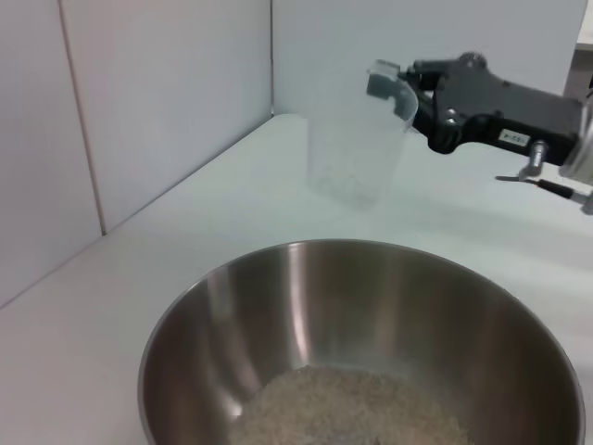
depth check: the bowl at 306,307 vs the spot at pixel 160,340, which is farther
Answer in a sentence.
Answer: For the bowl at 306,307 versus the spot at pixel 160,340, the deeper object is the bowl at 306,307.
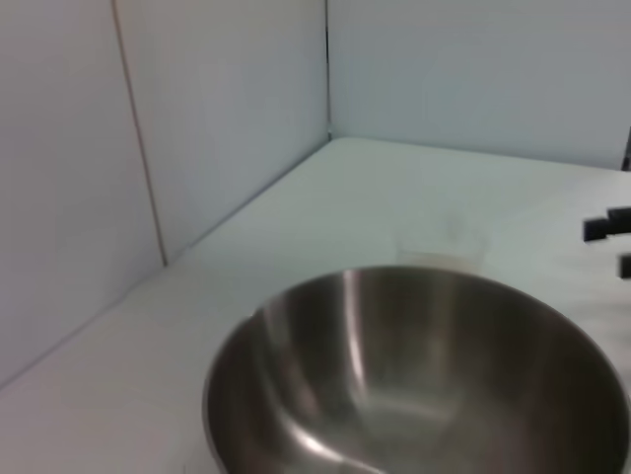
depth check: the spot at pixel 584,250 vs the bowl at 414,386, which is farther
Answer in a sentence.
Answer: For the spot at pixel 584,250 versus the bowl at 414,386, the deeper object is the spot at pixel 584,250.
